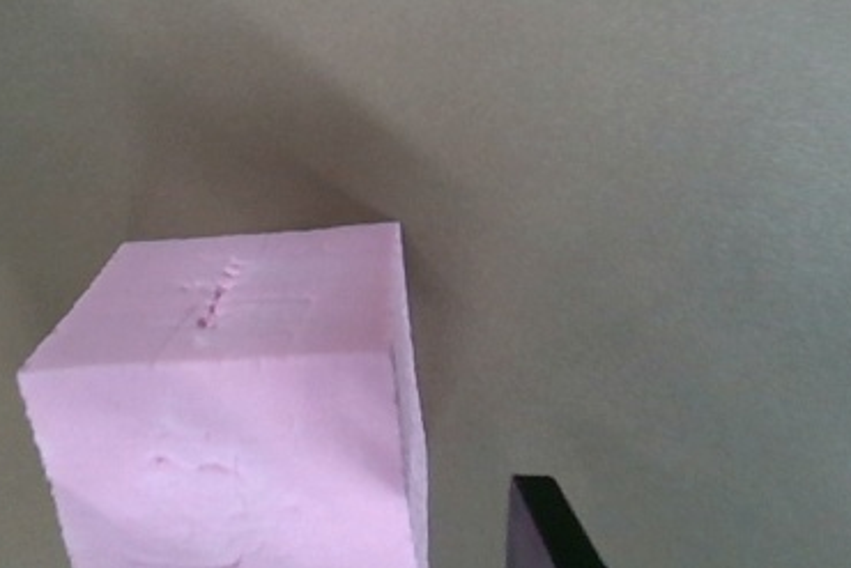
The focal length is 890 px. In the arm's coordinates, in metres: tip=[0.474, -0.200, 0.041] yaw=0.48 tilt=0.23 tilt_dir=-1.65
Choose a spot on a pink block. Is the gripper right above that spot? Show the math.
Pink block: at (226, 419)
Where the gripper would land: (245, 526)
Offset right in the image: about 0.000 m
Offset up in the image: about 0.028 m
Image right, in the arm's axes = (cos(yaw), sin(yaw)) = (cos(0.48), sin(0.48)) = (0.887, 0.462)
Image up, in the arm's axes = (-sin(yaw), cos(yaw)) = (-0.462, 0.887)
Move = offset right * image right + offset up * image up = 0.000 * (0.887, 0.462) + 0.028 * (-0.462, 0.887) = (-0.013, 0.025) m
New position = tip + move = (0.474, -0.200) + (-0.013, 0.025) = (0.461, -0.175) m
Length of the move = sqrt((-0.013)^2 + 0.025^2) = 0.028 m
Lined up (within 0.02 m)? 0.028 >= 0.02, so no
